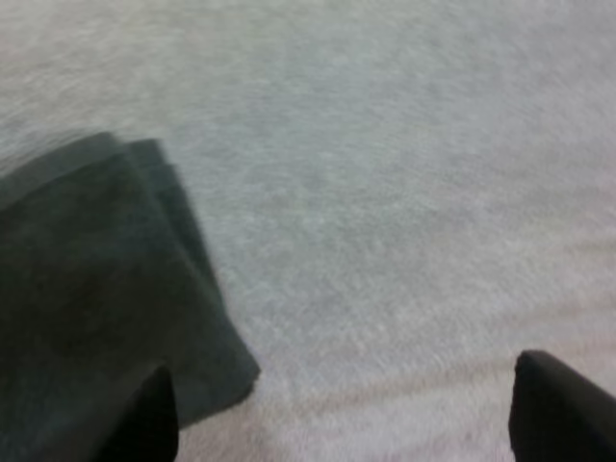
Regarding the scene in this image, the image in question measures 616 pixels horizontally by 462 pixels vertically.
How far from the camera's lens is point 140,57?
34.3 centimetres

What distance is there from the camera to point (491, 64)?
1.315 feet

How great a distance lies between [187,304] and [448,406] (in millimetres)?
186

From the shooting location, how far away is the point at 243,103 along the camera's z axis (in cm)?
35.7

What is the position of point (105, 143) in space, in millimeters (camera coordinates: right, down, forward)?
(-103, -47, 284)

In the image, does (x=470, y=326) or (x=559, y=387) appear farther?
(x=470, y=326)

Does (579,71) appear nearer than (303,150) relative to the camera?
No

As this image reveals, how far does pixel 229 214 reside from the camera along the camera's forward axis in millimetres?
350

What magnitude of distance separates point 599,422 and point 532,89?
37.2 cm

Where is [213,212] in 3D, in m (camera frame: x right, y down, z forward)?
(-0.063, -0.017, 0.347)

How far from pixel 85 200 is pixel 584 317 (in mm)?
325

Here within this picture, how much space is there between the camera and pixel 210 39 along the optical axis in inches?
13.95

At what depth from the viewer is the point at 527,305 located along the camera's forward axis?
39.4cm

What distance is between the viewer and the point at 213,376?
0.971ft

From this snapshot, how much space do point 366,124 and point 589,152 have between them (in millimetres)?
165

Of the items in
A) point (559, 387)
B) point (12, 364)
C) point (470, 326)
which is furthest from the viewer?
point (470, 326)

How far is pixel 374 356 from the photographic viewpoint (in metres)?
0.366

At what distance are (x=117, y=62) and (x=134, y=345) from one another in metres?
0.165

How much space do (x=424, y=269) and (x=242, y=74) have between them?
16.7 centimetres

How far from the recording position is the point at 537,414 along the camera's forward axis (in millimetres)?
91

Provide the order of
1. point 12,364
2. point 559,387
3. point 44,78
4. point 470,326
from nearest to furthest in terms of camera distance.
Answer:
point 559,387 → point 12,364 → point 44,78 → point 470,326

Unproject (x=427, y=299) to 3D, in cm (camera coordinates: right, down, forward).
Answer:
(6.9, 3.8, 37.7)

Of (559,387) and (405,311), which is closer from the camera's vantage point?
(559,387)
